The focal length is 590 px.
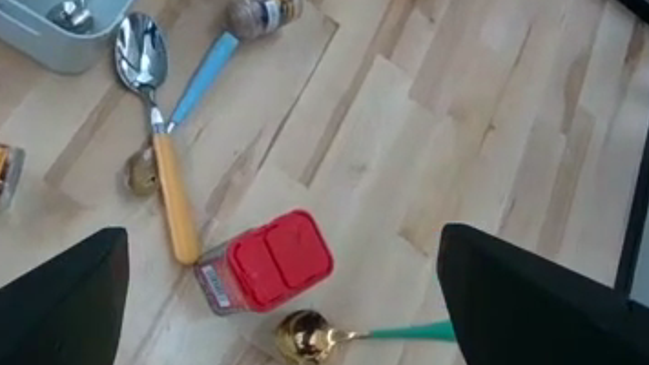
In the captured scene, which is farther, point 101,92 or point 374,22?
point 374,22

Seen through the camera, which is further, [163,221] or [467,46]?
[467,46]

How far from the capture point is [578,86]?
2.215 ft

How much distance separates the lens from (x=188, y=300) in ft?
1.373

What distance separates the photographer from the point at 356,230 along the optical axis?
19.65 inches

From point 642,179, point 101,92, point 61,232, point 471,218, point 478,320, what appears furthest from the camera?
point 642,179

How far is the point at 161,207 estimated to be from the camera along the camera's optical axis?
42.3cm

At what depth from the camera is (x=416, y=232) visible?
52.7cm

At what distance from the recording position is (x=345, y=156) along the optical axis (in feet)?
1.674

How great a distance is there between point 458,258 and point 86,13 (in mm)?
390

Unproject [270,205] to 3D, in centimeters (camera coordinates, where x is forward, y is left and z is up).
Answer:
(46.6, 4.4, -1.7)

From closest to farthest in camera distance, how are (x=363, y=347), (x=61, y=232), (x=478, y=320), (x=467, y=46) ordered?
1. (x=478, y=320)
2. (x=61, y=232)
3. (x=363, y=347)
4. (x=467, y=46)

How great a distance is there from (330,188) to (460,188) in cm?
13.4

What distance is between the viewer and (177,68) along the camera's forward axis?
453 millimetres

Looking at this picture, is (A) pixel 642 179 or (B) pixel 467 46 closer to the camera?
(B) pixel 467 46

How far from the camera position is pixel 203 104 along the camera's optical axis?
1.500 feet

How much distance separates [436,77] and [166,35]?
0.865ft

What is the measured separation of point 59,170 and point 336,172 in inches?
8.77

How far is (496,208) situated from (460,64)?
144 millimetres

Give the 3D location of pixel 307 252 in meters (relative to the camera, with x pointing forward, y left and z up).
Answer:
(0.382, 0.013, -0.044)

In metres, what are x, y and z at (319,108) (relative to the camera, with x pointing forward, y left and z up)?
(0.509, 0.006, 0.064)

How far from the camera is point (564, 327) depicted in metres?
0.079

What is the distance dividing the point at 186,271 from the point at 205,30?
196 millimetres
